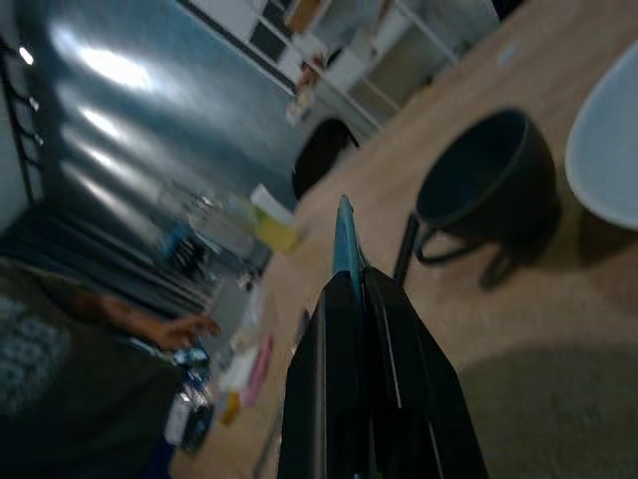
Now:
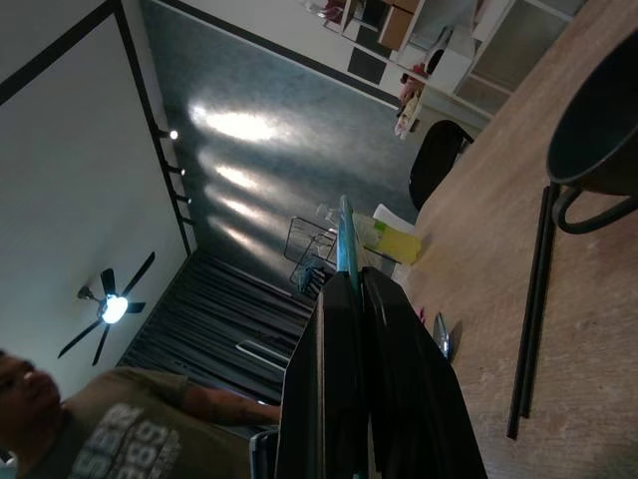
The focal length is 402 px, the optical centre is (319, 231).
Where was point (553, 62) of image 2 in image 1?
[433, 100]
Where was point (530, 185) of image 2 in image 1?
[399, 206]
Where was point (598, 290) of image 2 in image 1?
[436, 311]
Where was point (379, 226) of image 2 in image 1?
[259, 212]
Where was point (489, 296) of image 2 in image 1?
hidden
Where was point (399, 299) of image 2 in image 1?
on the gripper
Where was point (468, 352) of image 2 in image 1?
hidden
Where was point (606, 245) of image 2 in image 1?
[447, 275]
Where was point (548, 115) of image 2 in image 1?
[422, 147]
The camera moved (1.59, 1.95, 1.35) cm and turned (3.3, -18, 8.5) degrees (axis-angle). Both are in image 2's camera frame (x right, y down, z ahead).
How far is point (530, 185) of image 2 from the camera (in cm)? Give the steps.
Match in image 1: (399, 206)
Lens distortion: small
Corrected for the turn = (399, 206) rotated by (-3.3, 18, -8.5) degrees = (540, 205)
Parallax in y = 205 - 185 = 20 px
Pixels from centre = 205 - 231 = -26 px
Depth = (focal length · move down - pixels from centre · move ahead) / parallax = (402 · 1.95 - (-26) · 1.35) / 20 = (783.9 - (-35.1)) / 20 = 819 / 20 = 41.0 cm
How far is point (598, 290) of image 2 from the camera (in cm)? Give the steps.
Match in image 1: (436, 311)
Lens distortion: small
Corrected for the turn = (436, 311) rotated by (-3.3, 18, -8.5) degrees = (610, 319)
Parallax in y = 319 - 290 = 29 px
Pixels from centre = 319 - 231 = 88 px
Depth = (focal length · move down - pixels from centre · move ahead) / parallax = (402 · 1.95 - 88 · 1.35) / 29 = (783.9 - 118.8) / 29 = 665.1 / 29 = 22.9 cm
